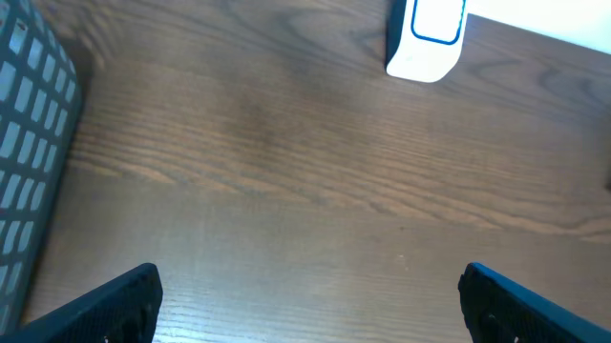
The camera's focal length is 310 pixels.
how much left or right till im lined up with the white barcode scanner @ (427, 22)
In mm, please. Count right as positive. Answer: 154
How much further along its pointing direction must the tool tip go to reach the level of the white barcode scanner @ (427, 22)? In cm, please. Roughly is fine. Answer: 38
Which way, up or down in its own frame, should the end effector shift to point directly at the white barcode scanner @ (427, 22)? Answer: up
